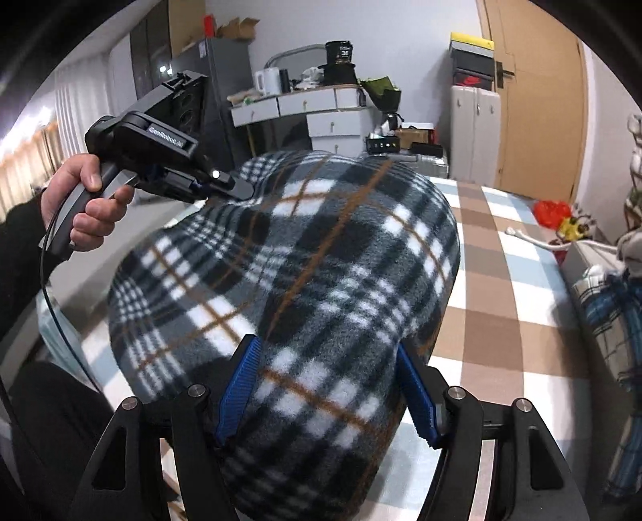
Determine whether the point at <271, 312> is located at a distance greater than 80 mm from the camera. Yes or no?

Yes.

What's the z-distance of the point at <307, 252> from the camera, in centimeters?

It's about 13.1 cm away.

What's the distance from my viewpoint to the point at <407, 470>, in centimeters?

Roughly 11.8 cm.

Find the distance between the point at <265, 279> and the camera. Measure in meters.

It's roughly 0.140 m from the lens.

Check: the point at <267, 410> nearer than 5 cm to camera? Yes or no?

No.

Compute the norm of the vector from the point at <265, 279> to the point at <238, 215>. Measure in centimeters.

That's roughly 6.1 cm.

